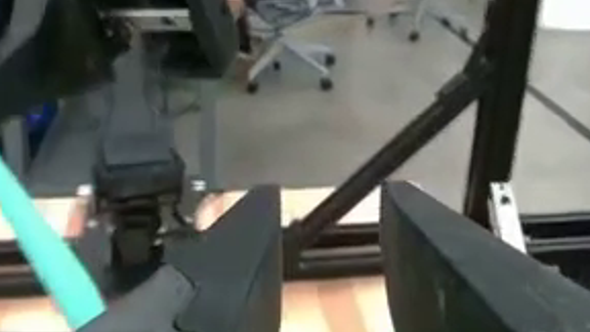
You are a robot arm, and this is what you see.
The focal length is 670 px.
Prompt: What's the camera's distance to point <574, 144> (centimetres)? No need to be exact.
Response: 307 cm

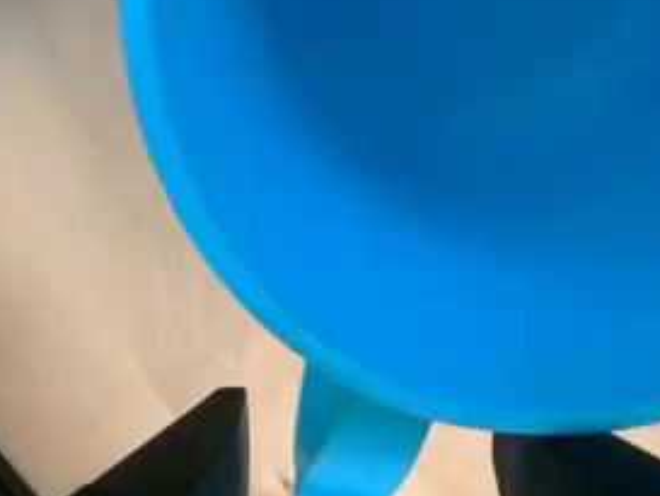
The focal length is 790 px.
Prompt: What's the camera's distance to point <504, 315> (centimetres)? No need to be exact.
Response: 10 cm

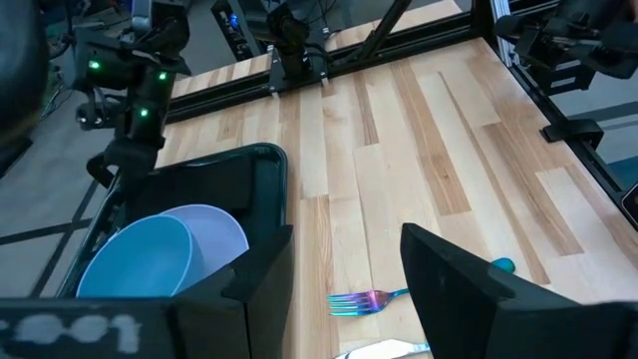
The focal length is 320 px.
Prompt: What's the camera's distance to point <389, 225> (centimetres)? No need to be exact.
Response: 41 cm

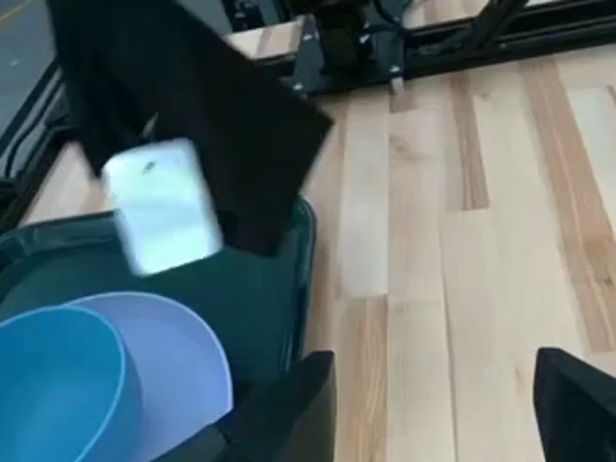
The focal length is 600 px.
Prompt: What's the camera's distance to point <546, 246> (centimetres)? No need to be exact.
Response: 45 cm

